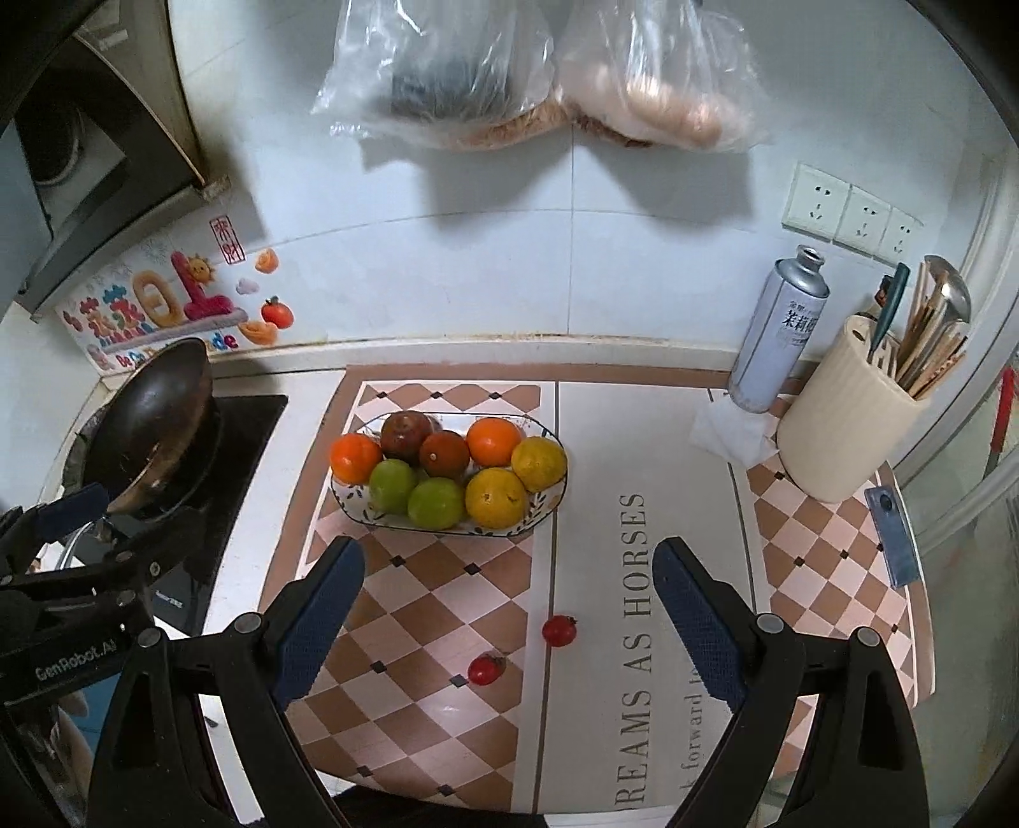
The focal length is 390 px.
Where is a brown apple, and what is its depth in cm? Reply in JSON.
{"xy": [401, 438], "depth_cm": 43.1}
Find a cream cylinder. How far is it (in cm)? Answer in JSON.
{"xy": [833, 461], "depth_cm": 35.5}
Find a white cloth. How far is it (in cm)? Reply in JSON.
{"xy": [730, 432], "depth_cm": 46.2}
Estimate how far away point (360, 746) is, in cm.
27.9
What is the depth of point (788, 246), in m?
0.369
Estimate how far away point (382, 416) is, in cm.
49.6
